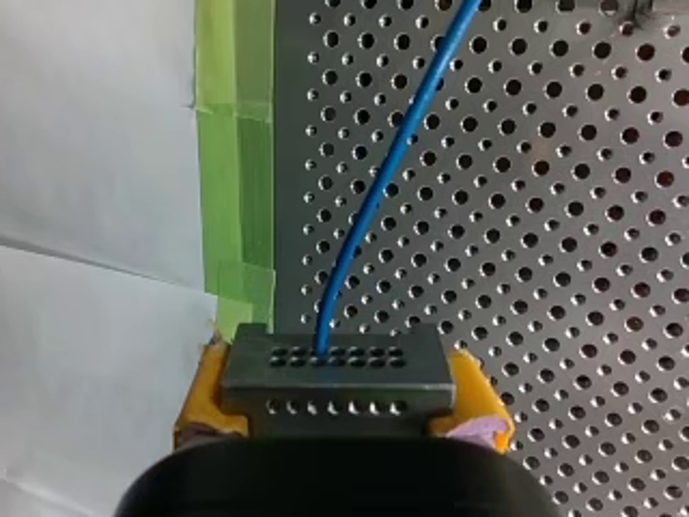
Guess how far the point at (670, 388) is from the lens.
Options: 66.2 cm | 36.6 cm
36.6 cm
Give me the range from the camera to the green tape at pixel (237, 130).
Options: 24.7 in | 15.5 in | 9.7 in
15.5 in
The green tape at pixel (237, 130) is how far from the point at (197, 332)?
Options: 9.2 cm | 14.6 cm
14.6 cm
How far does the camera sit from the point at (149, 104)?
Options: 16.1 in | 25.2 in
16.1 in
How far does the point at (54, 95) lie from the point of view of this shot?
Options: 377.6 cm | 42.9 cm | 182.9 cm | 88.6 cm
42.9 cm
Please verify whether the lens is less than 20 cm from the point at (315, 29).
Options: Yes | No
No
